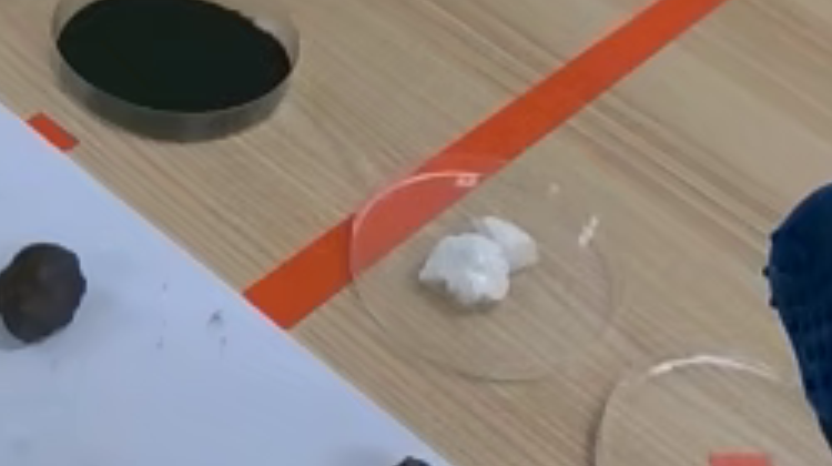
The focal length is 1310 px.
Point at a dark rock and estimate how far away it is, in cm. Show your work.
Pixel: (38, 291)
Edges: (21, 253), (59, 331)
Size in the image = sqrt((59 - 21)**2 + (331 - 253)**2) = 87 px
Physical size ~ 2.5 cm
Distance = focal length * physical size / size in the image = 1310 * 2.5 / 87 = 37.6 cm
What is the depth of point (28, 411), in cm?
36.6
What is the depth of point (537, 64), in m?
0.531
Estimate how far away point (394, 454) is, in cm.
38.3
